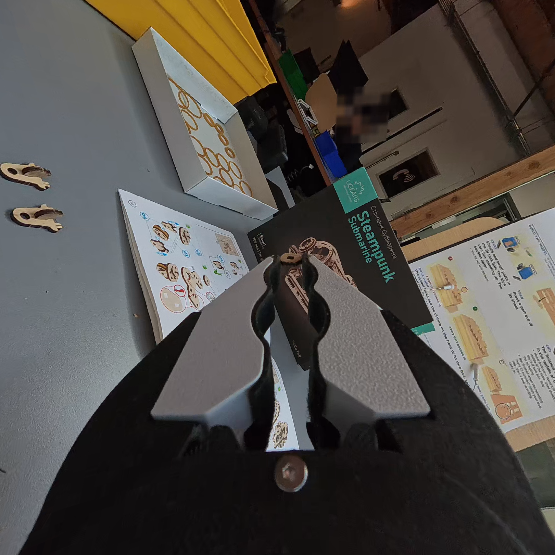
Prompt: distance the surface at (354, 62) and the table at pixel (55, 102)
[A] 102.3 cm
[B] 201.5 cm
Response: B

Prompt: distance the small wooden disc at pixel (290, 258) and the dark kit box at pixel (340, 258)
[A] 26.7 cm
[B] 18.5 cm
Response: B

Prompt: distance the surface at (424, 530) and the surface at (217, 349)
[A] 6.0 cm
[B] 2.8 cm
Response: A

